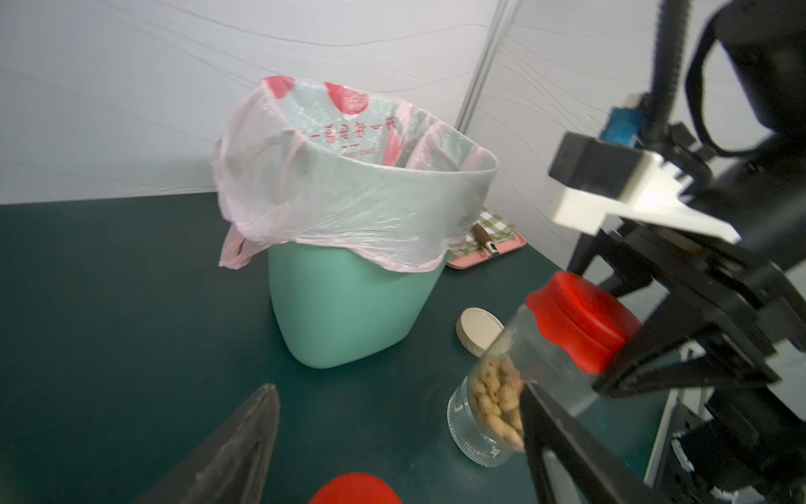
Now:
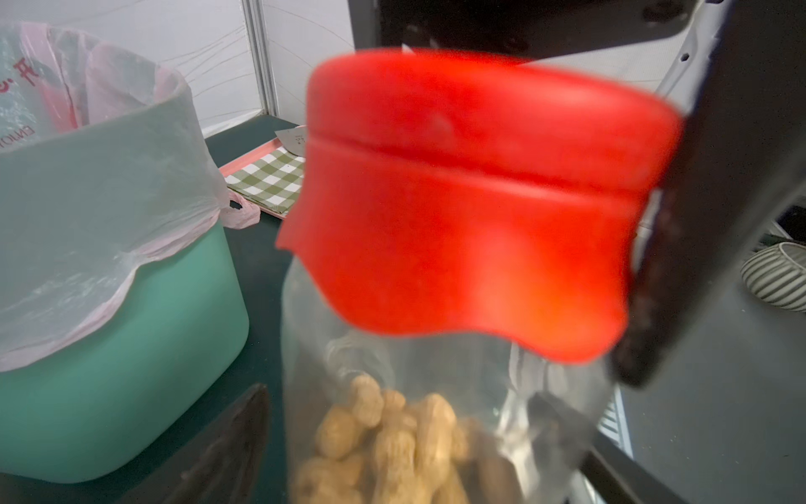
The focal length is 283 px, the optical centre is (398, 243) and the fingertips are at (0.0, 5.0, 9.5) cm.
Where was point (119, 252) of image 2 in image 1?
[443, 237]
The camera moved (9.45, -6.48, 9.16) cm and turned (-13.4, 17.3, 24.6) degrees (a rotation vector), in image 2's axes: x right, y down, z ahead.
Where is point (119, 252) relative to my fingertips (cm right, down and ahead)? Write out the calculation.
Same point in image 1: (443, 237)
Lens distortion: small
With the camera's turn undone = (443, 237) rotated by (13.4, -17.3, -24.6) degrees = (338, 170)
Disparity in x = 338 - 119 = 219 px
Pixels from centre = 338 - 398 = -60 px
Depth = (focal length * move right - pixels from centre * move ahead) / disparity = (283 * 9.45 - (-60) * 9.16) / 219 = (2674.35 - (-549.6)) / 219 = 3223.95 / 219 = 14.7 cm
Right of the camera = (x - centre x) * depth / focal length = (119 - 398) * 14.7 / 283 = -14.5 cm
Down from the camera = (y - centre y) * depth / focal length = (252 - 243) * 14.7 / 283 = 0.5 cm
From the fingertips = (right, down, depth) - fingertips = (-14.5, 0.5, 14.7) - (0.0, 5.0, 9.5) = (-14.5, -4.5, 5.2) cm
Would the fingertips close on that exact spot? no
